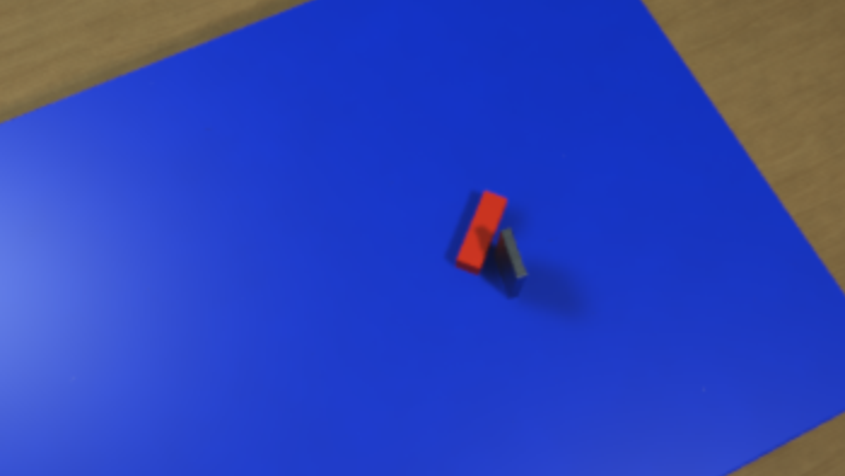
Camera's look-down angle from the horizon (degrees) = 70 degrees
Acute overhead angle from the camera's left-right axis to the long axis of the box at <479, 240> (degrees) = 68 degrees
